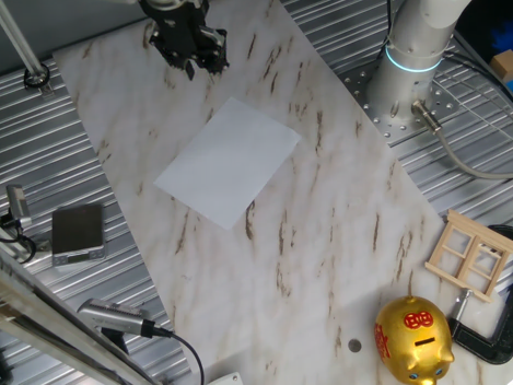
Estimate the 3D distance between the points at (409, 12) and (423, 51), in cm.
9.2
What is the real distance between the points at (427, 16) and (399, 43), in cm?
10.1
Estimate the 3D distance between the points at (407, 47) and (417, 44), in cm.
2.4
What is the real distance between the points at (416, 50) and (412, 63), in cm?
3.8
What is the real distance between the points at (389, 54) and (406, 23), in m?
0.10
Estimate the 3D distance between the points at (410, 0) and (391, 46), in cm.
12.8
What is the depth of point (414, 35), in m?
1.00
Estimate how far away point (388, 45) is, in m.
1.08
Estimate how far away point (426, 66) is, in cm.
106.5
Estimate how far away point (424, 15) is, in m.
0.94
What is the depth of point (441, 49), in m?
1.04
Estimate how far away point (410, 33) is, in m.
1.00
